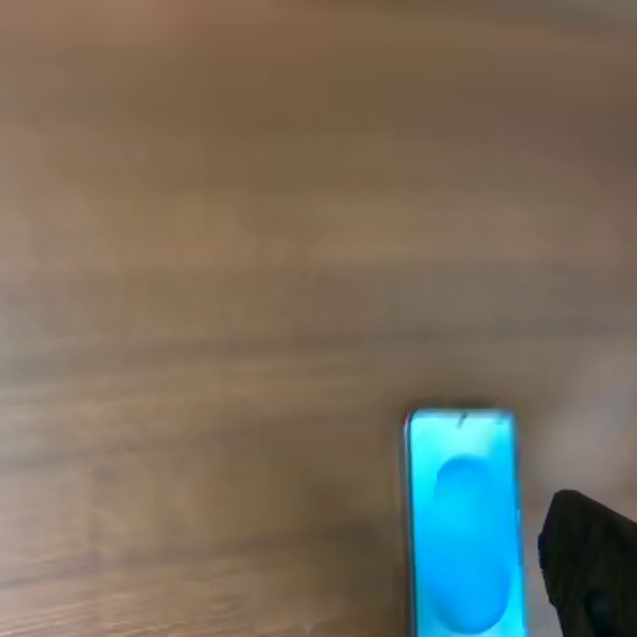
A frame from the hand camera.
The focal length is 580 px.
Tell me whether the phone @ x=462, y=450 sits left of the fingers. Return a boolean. False
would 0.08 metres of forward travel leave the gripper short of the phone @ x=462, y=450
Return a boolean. True
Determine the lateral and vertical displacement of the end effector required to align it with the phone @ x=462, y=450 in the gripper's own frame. Right: 0.112 metres; down: 0.140 metres
